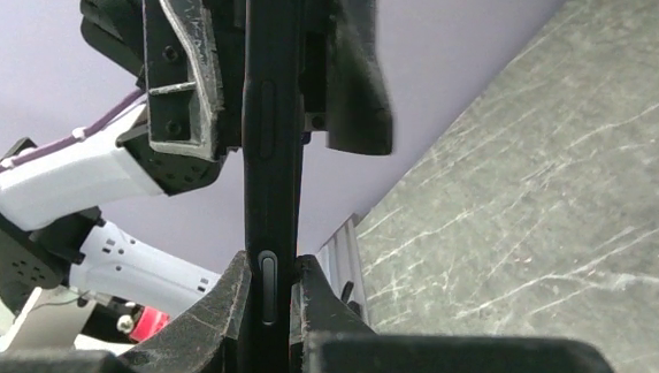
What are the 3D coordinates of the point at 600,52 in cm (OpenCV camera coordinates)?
(29.2, -14.4, 55.6)

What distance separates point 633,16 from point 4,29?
0.78 metres

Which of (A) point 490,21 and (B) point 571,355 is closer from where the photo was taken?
(B) point 571,355

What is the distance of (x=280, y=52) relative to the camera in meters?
0.12

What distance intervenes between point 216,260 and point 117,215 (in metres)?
0.18

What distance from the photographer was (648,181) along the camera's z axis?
0.42m

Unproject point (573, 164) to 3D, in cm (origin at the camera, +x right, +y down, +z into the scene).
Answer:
(23.5, -2.1, 49.7)

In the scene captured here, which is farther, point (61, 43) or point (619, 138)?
point (61, 43)

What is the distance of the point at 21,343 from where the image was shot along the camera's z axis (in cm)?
97.1

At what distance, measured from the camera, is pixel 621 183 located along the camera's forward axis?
0.44 m

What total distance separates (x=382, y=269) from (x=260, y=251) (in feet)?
1.87

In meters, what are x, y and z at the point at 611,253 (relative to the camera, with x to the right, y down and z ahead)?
(0.223, 0.054, 0.406)

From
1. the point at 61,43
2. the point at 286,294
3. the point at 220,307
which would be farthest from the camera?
the point at 61,43

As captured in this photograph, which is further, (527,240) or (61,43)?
(61,43)

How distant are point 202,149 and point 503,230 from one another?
0.40m

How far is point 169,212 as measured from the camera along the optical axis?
81.7cm

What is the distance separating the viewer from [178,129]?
202 millimetres

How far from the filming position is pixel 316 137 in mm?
770

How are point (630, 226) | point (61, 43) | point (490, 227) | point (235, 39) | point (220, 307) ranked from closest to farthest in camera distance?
point (220, 307)
point (235, 39)
point (630, 226)
point (490, 227)
point (61, 43)

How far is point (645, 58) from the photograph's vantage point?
49.6 cm

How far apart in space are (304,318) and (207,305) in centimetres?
2.0

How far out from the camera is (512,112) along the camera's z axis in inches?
24.81
